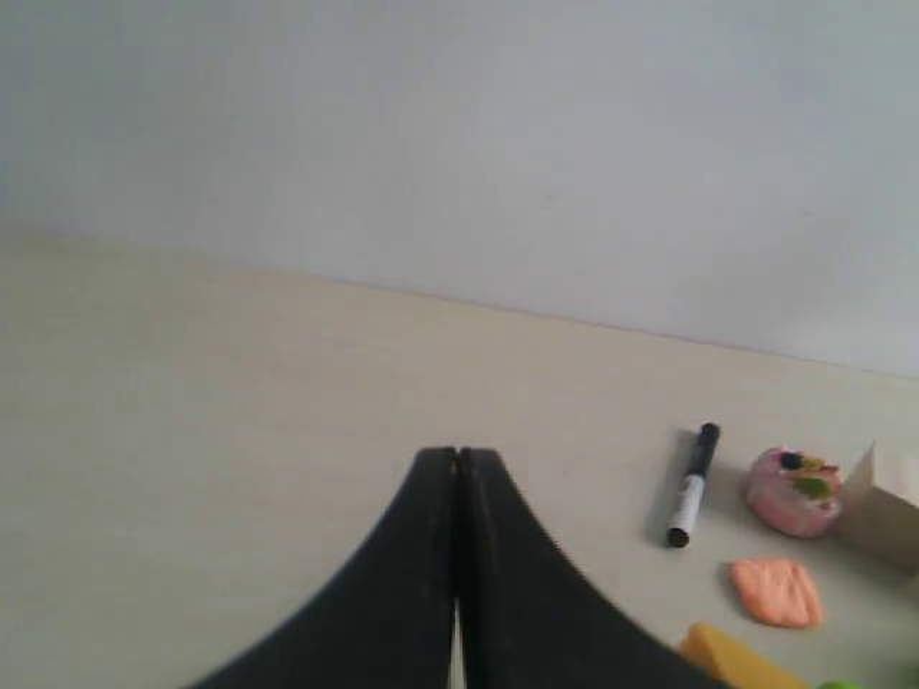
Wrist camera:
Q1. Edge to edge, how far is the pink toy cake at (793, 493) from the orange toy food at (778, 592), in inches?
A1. About 1.2 inches.

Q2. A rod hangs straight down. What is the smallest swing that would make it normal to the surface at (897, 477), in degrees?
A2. About 1°.

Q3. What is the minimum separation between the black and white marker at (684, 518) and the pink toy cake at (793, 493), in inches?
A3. About 1.0 inches.

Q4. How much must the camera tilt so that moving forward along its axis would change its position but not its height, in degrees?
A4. About 36°.

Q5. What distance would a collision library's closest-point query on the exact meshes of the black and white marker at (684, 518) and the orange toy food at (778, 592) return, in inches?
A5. About 1.3 inches.

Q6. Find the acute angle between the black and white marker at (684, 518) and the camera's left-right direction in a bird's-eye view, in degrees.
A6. About 63°.

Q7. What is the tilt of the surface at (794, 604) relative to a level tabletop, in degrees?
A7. About 4°.

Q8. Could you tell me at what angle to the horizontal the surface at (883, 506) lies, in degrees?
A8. About 89°.

